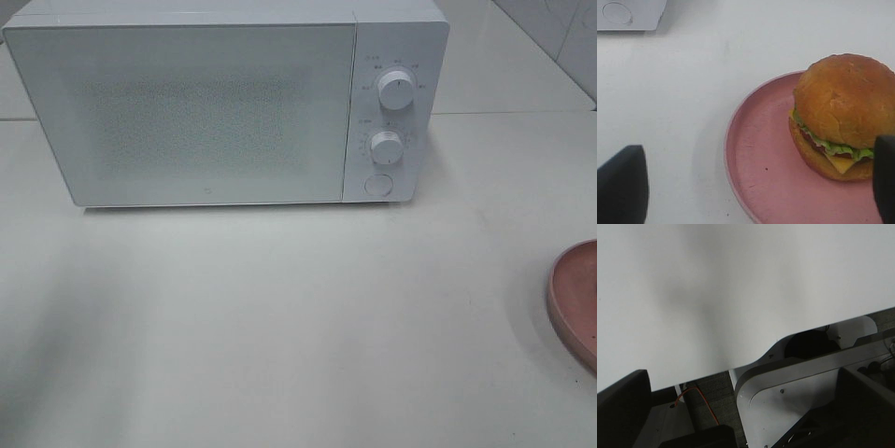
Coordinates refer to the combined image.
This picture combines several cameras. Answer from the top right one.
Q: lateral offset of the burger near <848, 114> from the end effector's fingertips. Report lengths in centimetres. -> 7.9 right
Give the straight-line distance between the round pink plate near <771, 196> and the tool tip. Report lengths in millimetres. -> 270
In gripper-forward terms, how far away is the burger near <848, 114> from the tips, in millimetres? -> 200
